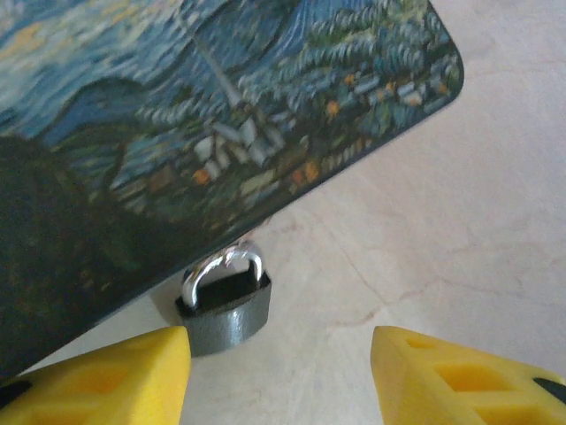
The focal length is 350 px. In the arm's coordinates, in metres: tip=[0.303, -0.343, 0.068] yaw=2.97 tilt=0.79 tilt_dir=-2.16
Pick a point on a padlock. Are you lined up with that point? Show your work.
Padlock: at (225, 305)
Going straight down, the gripper lands at: (247, 336)
Error right in the image: about -0.010 m
Error up in the image: about 0.010 m
Image right, in the arm's axes = (cos(yaw), sin(yaw)) = (cos(2.97), sin(2.97)) = (-0.985, 0.171)
Image up, in the arm's axes = (-sin(yaw), cos(yaw)) = (-0.171, -0.985)
Move = error right * image right + error up * image up = -0.010 * (-0.985, 0.171) + 0.010 * (-0.171, -0.985) = (0.008, -0.012) m
Goal = tip + move = (0.303, -0.343) + (0.008, -0.012) = (0.311, -0.355) m
Length of the move = sqrt(0.008^2 + (-0.012)^2) = 0.014 m
Lined up (within 0.02 m)? 0.014 < 0.02, so yes
